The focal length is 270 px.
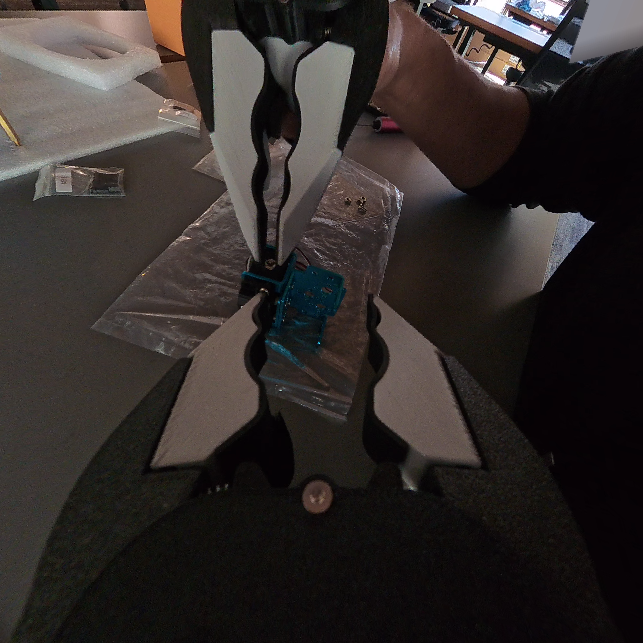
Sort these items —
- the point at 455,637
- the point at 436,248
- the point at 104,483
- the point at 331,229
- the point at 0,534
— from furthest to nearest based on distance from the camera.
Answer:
the point at 436,248 → the point at 331,229 → the point at 0,534 → the point at 104,483 → the point at 455,637

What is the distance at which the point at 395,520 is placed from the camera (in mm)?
48

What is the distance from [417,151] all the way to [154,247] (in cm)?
40.5

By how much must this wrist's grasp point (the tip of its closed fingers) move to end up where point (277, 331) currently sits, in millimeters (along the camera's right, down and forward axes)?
(-33, 22, 49)

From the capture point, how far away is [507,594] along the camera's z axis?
40 mm

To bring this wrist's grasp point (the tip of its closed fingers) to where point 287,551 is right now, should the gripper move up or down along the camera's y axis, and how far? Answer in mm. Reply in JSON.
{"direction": "down", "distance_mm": 52}

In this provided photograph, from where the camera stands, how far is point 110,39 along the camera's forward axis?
1.135 ft

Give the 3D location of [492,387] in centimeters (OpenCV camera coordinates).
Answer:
(14.0, 5.4, 22.1)

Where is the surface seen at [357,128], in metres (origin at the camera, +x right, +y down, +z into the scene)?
(0.055, -0.297, 0.414)

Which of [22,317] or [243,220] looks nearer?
[243,220]

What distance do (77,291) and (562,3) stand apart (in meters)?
5.679

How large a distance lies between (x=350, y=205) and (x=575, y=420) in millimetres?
269

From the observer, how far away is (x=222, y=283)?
0.701 feet

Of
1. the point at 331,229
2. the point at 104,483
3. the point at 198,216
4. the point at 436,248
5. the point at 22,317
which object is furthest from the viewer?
the point at 436,248

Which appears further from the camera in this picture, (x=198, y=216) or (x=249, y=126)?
(x=198, y=216)

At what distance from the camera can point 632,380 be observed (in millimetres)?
145

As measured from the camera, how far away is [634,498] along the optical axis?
117 mm

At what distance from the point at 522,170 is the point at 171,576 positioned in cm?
41.0

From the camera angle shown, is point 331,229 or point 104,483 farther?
point 331,229

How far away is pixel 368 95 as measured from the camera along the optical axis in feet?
0.410

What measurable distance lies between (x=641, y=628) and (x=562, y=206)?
35.0 centimetres

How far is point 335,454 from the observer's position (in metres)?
0.168

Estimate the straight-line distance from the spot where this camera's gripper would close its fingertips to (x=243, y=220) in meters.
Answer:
0.057

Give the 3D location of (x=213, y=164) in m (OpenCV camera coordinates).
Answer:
(-0.115, -0.168, 0.287)

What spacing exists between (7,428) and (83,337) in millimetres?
56

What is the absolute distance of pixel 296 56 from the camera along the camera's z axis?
0.137 meters

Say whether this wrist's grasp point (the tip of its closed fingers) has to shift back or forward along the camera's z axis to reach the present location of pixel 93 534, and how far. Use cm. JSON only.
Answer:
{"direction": "back", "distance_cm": 10.3}
